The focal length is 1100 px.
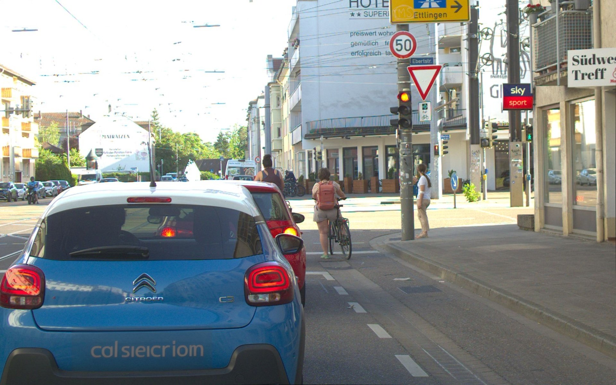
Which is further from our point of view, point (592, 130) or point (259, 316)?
point (592, 130)

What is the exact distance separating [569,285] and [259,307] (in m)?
8.22

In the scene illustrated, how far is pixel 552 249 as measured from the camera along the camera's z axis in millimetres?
18348

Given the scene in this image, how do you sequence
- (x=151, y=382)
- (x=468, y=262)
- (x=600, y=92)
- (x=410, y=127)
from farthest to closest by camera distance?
(x=410, y=127) > (x=600, y=92) > (x=468, y=262) > (x=151, y=382)

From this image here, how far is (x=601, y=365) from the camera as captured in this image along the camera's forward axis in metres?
8.63

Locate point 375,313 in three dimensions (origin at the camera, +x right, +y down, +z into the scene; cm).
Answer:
(78, 139, 1231)

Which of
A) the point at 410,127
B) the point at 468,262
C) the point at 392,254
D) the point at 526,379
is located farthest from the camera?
the point at 410,127

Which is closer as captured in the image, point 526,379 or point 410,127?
point 526,379

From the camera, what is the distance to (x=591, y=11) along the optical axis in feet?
62.3

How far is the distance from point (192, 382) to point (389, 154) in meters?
65.3

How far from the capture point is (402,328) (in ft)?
37.1

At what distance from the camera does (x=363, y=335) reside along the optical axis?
10617 millimetres

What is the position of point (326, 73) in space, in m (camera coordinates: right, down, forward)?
(1.37, -7.69, 74.09)

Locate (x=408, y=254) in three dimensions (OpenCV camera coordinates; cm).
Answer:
(187, 120, 2013)

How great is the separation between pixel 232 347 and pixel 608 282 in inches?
340

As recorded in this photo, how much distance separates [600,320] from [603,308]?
845 mm

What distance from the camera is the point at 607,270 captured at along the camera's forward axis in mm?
14609

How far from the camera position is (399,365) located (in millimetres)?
8963

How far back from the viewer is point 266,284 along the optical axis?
5.66m

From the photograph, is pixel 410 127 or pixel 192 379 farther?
pixel 410 127

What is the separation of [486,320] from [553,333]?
1.14 metres

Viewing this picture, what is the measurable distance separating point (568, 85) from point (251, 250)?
14.2 m

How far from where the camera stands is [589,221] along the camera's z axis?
20624 millimetres
